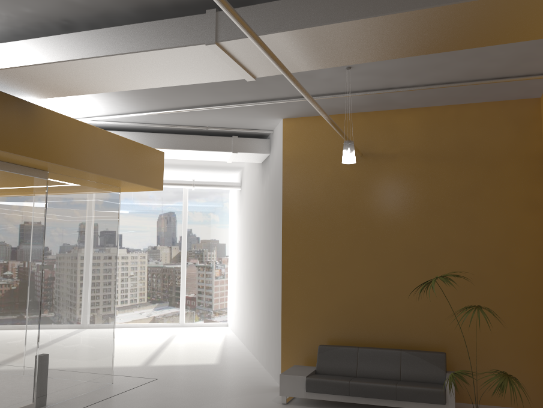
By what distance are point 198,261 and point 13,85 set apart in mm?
11008

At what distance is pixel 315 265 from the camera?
345 inches

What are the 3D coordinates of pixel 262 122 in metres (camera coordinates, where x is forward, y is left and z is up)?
(9.52, 0.16, 1.45)

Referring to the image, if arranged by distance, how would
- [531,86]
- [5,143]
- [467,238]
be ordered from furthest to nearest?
[467,238] > [531,86] > [5,143]

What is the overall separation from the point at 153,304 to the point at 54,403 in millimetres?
8746

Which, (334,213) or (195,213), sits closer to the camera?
(334,213)

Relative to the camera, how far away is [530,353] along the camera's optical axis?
25.0 ft

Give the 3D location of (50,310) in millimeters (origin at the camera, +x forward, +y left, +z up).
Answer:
(7536, 3129, -1501)

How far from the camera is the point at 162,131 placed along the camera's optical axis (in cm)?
1027

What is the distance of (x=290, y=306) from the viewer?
8.85m

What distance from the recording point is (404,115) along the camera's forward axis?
336 inches

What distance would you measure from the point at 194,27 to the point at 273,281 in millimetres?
5676

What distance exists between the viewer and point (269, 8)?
4.67 m

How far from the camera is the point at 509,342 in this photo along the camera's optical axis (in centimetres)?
771

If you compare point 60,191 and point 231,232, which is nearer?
point 60,191

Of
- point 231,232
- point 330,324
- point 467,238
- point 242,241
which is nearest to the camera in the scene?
point 467,238

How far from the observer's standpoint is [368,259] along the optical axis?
850cm

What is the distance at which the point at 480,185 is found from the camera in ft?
26.4

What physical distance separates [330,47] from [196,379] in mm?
6466

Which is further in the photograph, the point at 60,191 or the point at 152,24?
the point at 60,191

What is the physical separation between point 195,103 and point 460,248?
15.3 feet

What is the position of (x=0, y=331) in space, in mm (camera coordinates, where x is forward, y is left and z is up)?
(6735, 3417, -1614)

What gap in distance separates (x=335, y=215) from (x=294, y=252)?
3.04ft
